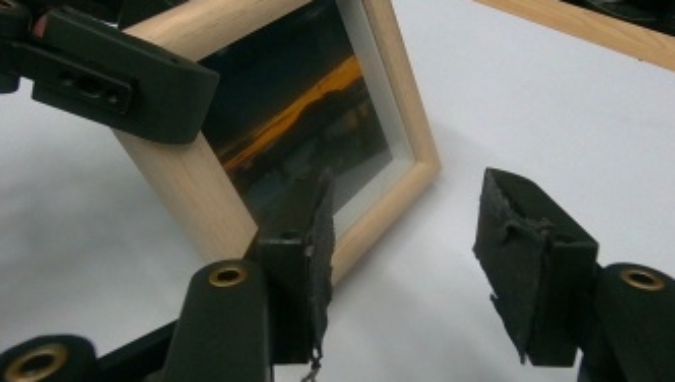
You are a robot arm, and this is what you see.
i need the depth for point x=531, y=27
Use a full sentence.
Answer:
The camera sees point x=531, y=27 at a depth of 34.9 centimeters.
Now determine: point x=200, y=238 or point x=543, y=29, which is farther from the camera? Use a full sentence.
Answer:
Given point x=200, y=238 and point x=543, y=29, the farther one from the lens is point x=543, y=29.
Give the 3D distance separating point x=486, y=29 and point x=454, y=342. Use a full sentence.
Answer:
The straight-line distance between point x=486, y=29 and point x=454, y=342 is 27.1 centimeters.
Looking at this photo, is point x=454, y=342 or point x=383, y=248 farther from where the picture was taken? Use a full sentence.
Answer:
Between point x=454, y=342 and point x=383, y=248, the object deeper in the scene is point x=383, y=248.
